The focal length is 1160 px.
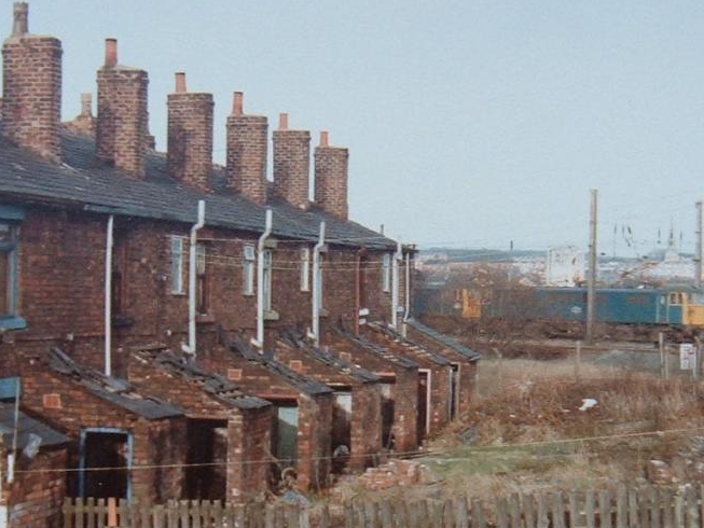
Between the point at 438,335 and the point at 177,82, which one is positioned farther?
the point at 438,335

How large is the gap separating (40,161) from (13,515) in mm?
8177

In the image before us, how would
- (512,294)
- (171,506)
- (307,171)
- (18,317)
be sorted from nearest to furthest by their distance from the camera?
(171,506) → (18,317) → (307,171) → (512,294)

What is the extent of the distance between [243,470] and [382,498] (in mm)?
2518

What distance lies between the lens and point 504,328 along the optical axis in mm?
47301

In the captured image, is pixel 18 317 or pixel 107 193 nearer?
pixel 18 317

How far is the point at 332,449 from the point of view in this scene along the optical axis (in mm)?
23350

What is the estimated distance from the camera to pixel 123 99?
71.9 ft

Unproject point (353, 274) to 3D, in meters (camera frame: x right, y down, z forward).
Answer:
(0.02, 0.26, 29.48)

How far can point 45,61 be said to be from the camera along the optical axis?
752 inches

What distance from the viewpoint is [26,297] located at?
51.9ft

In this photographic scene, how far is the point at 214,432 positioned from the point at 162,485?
2895 mm

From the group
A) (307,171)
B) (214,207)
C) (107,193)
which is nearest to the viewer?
(107,193)

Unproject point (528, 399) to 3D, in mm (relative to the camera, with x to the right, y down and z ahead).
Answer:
(4488, 3442, 29695)

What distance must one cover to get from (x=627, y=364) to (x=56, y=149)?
26.4 metres

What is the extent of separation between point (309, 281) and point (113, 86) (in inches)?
275

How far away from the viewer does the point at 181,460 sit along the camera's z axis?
16164 millimetres

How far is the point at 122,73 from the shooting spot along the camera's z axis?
861 inches

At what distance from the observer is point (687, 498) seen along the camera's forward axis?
11.1 metres

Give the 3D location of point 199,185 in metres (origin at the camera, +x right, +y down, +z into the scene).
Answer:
(-3.28, -1.69, 24.88)

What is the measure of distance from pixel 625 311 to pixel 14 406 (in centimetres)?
4168

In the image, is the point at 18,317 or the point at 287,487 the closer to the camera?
the point at 18,317

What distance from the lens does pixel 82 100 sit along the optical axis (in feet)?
104
